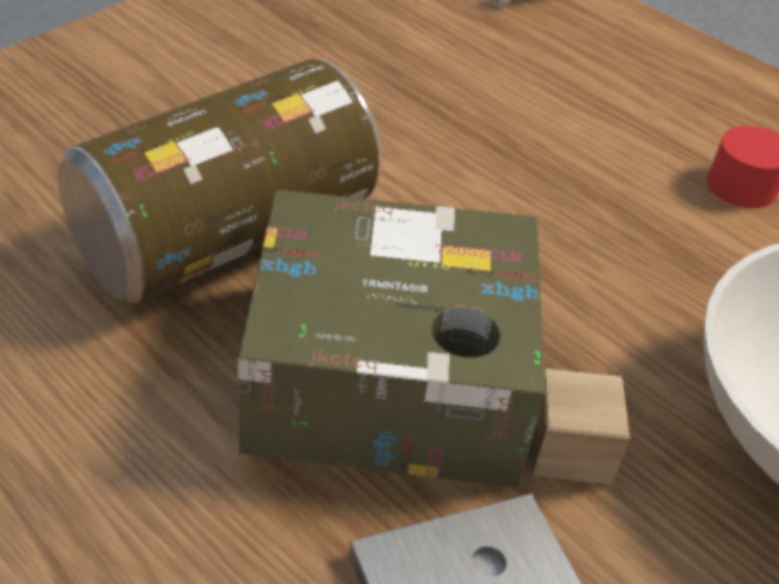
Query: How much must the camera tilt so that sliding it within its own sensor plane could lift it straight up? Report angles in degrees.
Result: Approx. 45°.
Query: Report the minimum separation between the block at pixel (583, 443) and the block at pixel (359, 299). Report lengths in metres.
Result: Approx. 0.005 m.
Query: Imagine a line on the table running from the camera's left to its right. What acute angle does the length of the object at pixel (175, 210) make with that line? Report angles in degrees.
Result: Approx. 39°.
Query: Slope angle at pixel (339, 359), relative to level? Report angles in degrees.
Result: Approx. 1°.
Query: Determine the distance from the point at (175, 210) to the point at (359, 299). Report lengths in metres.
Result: Approx. 0.081 m.
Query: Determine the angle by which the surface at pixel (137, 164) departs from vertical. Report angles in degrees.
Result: Approx. 73°.
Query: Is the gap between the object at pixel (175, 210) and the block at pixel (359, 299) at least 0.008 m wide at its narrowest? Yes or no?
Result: No.
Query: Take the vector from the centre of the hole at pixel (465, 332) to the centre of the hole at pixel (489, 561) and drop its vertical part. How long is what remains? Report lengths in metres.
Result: Approx. 0.062 m.
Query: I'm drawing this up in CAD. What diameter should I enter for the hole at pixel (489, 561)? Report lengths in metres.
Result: Approx. 0.011 m.
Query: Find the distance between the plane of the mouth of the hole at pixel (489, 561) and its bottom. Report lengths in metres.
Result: Approx. 0.004 m.
